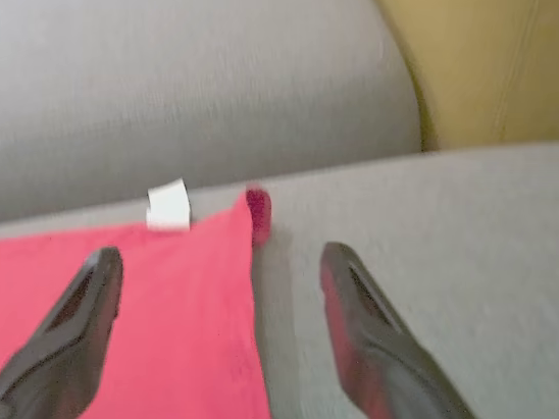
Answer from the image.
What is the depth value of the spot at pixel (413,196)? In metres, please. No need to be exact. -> About 0.31 metres.
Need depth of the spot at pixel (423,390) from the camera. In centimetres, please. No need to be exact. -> About 8 centimetres.
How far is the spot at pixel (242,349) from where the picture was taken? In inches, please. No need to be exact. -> About 8 inches.
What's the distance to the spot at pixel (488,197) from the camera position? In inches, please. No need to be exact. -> About 12 inches.
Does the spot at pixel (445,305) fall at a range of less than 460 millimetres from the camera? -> Yes.
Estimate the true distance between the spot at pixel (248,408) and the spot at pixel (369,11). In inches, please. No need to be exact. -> About 18 inches.
